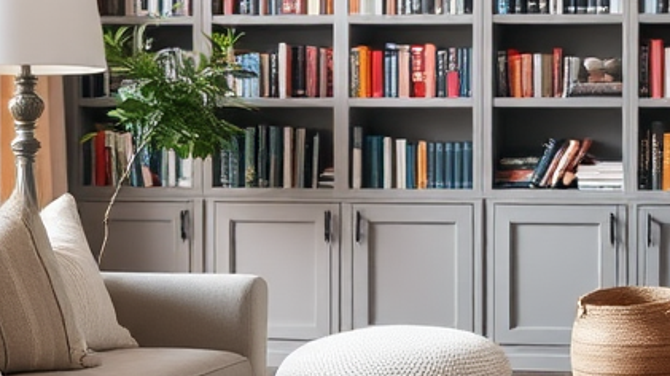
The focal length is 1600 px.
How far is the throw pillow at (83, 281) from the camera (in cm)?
365.8
